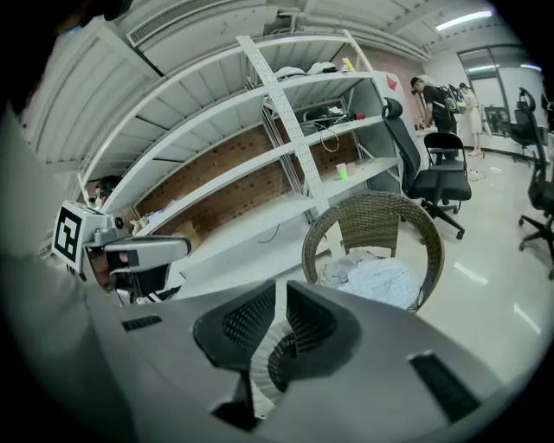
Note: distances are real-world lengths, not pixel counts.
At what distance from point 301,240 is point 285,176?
0.748 m

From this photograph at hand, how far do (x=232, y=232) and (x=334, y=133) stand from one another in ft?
3.621

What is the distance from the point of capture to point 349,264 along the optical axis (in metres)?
0.539

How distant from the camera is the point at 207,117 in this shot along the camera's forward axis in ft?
2.011

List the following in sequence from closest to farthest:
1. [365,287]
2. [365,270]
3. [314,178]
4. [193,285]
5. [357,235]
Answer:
[365,287]
[365,270]
[357,235]
[314,178]
[193,285]

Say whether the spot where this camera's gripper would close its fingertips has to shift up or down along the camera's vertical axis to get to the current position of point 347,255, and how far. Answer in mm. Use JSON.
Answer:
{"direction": "down", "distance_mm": 138}

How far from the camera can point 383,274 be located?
16.62 inches

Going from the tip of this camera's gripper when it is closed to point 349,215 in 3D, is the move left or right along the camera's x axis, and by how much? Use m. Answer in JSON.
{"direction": "right", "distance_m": 0.329}

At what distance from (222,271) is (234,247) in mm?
333

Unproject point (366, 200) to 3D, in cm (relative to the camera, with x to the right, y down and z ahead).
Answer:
(38.2, -8.1, 52.7)

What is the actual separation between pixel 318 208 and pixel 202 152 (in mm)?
1256

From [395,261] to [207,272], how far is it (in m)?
1.843

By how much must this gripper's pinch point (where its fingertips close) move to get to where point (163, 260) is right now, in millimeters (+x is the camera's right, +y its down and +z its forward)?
(-132, -3, 12)

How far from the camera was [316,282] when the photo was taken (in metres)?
0.544

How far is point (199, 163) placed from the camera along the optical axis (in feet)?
4.064

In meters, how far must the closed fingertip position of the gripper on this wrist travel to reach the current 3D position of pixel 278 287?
1.147

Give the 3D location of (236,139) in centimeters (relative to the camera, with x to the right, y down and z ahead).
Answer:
(-48.3, -84.4, 124.3)

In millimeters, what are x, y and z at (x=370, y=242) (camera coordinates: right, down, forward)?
(432, 119, 558)

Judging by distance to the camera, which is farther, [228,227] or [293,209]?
[228,227]

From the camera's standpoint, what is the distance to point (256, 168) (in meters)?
1.301

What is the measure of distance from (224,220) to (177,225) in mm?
642

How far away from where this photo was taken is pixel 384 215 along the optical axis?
48.6 cm

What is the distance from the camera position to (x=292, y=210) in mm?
936

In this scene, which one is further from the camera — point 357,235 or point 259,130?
point 259,130

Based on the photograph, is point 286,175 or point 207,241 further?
point 286,175

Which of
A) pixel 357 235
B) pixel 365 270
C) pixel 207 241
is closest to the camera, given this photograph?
pixel 365 270

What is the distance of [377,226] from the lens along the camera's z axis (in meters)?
0.518
